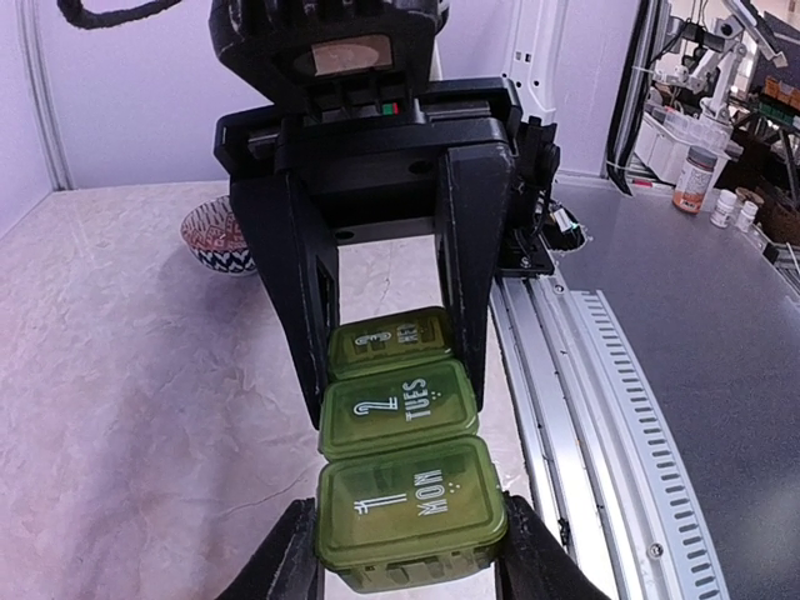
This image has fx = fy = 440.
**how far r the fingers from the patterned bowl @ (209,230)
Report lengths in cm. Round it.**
Approximately 43 centimeters

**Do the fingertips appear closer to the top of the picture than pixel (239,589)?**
Yes

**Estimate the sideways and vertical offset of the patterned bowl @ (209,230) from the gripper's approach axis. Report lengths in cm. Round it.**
Left by 21 centimeters, then down by 4 centimeters

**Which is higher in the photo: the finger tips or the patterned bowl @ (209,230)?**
The patterned bowl @ (209,230)

